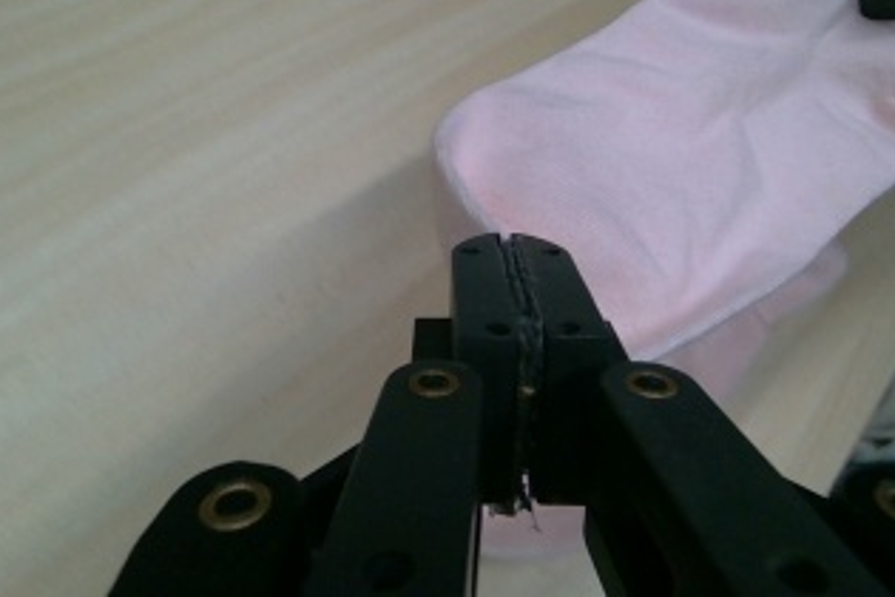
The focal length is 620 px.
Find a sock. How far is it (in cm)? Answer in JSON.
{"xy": [714, 157], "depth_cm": 14.7}
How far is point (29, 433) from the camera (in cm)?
14.6
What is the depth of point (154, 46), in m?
0.204
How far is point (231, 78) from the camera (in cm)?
20.6
